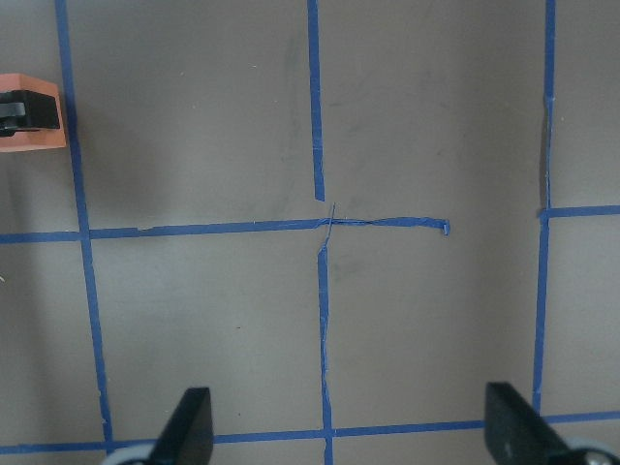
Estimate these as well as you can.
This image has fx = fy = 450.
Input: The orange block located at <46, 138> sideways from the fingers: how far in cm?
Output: left: 25.1
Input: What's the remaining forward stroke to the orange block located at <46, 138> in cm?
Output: 25.0
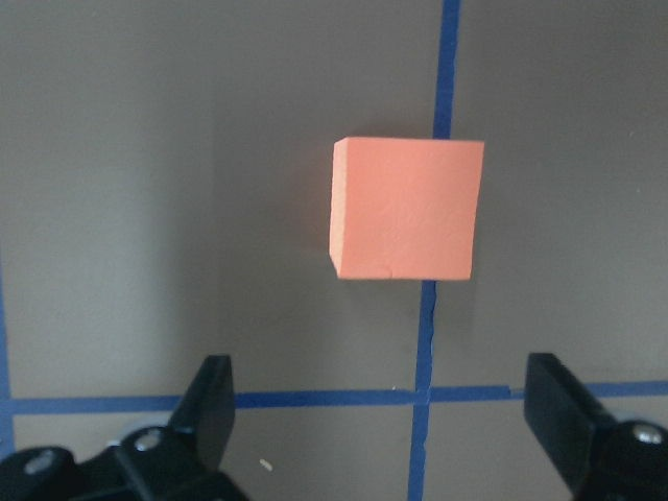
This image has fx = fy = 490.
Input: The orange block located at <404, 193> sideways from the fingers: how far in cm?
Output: right: 1.4
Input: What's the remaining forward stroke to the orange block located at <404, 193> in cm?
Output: 6.8
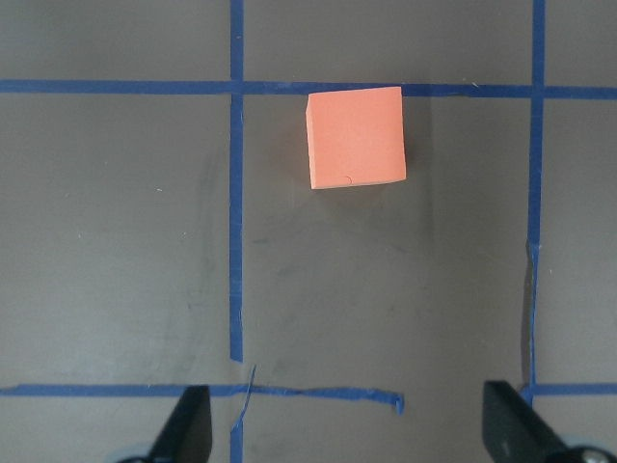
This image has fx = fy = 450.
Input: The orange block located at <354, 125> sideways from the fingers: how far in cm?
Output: right: 1.5
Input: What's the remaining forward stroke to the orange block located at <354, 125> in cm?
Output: 14.1
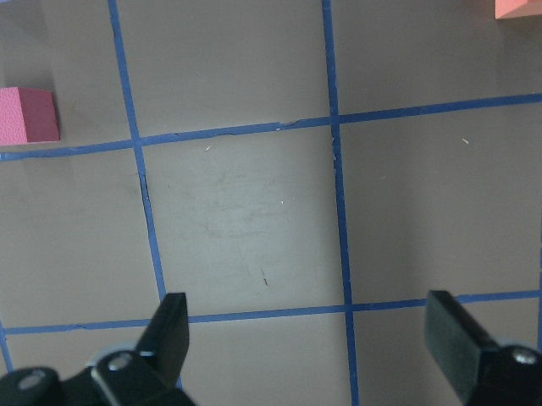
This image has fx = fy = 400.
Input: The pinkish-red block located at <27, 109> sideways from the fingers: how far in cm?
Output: left: 29.5
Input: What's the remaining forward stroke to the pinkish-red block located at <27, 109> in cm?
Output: 29.2
